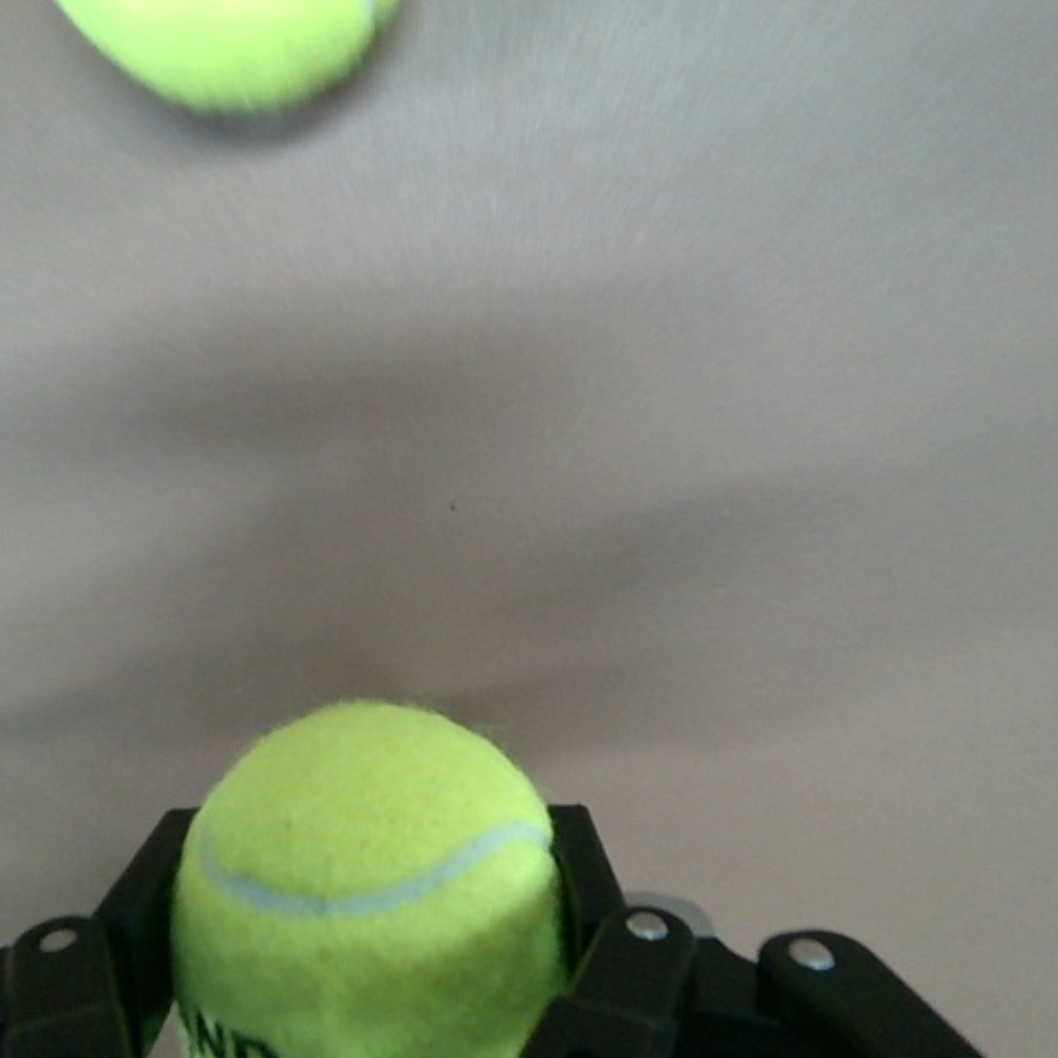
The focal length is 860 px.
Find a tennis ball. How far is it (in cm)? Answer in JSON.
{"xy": [366, 893], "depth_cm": 11.7}
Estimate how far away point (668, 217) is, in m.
0.186
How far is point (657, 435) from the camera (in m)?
0.203
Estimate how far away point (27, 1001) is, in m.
0.097
